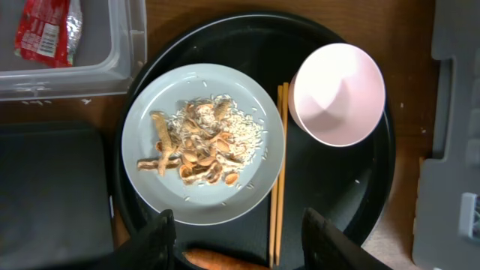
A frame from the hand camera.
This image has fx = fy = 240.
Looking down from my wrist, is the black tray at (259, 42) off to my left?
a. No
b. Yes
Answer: a
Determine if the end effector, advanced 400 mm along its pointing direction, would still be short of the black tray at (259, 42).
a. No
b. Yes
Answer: a
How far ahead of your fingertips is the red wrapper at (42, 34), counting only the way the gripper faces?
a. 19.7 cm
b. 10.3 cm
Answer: a
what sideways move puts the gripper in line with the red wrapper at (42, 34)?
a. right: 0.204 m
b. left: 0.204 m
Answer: b
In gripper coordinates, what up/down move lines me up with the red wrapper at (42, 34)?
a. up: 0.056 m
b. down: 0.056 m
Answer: a
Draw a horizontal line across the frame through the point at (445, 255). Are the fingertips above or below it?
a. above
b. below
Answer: a
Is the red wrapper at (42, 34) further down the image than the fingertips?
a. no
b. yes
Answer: a
